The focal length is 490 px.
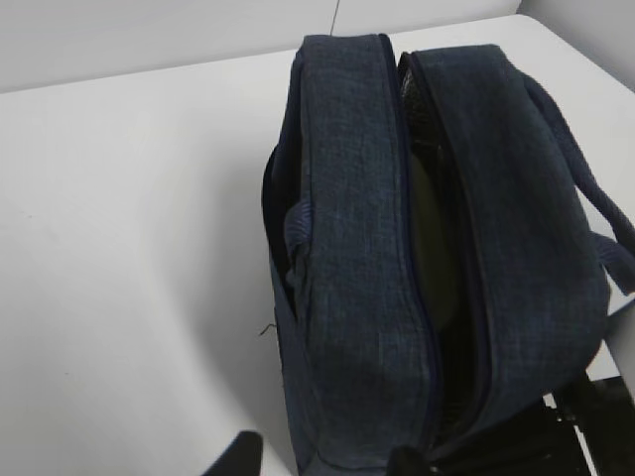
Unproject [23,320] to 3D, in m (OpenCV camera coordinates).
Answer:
(-0.206, 0.069, 0.345)

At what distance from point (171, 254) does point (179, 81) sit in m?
0.216

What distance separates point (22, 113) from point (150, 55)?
13.9cm

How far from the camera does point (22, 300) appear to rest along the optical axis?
35.4 cm

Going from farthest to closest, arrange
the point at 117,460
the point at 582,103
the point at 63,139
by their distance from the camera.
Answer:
1. the point at 582,103
2. the point at 63,139
3. the point at 117,460

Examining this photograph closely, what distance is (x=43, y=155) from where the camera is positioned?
433mm

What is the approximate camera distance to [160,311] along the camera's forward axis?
367mm

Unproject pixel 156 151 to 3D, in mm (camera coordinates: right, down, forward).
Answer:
(-151, -66, 458)

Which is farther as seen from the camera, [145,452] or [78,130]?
[78,130]

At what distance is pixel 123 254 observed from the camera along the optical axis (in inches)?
15.33

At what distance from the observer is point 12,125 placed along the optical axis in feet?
1.459

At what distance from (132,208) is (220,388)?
17.2cm

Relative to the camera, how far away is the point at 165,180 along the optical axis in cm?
43.9

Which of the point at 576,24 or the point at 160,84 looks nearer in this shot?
the point at 160,84

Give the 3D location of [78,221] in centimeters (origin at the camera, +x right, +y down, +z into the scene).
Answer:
(-19.4, 0.0, 40.0)

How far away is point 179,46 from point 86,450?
1.312 ft

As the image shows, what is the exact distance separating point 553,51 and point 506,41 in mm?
70

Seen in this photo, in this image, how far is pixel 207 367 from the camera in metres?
0.348

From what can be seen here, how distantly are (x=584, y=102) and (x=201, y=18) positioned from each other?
484mm

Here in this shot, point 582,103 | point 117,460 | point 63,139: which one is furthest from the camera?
point 582,103

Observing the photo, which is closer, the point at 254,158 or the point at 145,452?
the point at 145,452

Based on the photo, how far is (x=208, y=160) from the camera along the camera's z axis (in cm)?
46.3

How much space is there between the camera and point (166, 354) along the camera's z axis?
1.144ft
